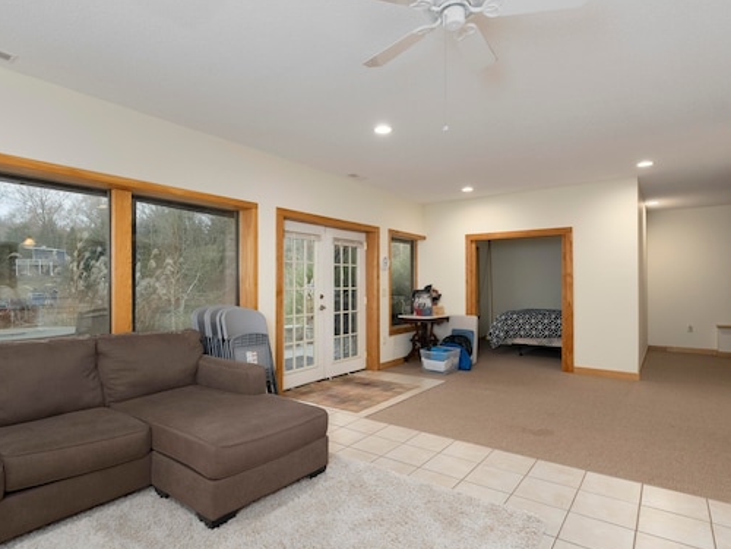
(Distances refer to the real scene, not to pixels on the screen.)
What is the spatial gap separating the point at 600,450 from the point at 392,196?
439 cm

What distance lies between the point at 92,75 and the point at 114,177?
2.44 ft

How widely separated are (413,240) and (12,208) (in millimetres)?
5557

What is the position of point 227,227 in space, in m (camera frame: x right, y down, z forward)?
(-1.45, -0.49, 4.44)

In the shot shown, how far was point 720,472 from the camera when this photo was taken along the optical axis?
2.97 metres

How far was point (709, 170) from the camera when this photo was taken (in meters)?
5.44

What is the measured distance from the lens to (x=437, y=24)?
201 centimetres

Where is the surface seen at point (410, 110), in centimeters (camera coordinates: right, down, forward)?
(35, -132, 351)

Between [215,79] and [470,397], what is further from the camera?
[470,397]

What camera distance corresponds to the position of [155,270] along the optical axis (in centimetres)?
376

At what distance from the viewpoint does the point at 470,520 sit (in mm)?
2290

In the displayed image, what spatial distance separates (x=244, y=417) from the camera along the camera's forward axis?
2.47 m

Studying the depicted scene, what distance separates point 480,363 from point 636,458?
3.65 metres

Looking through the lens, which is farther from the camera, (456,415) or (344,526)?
(456,415)

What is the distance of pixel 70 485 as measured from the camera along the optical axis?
6.97 feet

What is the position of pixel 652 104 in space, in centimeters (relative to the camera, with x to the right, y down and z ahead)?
(221, -131, 345)

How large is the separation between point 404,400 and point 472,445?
135 cm

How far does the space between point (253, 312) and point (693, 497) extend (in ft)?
11.2

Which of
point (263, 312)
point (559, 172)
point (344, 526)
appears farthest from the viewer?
point (559, 172)

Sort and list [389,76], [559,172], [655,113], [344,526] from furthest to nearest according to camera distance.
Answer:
[559,172]
[655,113]
[389,76]
[344,526]

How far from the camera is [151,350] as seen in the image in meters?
3.06

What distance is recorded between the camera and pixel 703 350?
25.6 feet

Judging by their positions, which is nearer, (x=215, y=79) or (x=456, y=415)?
(x=215, y=79)
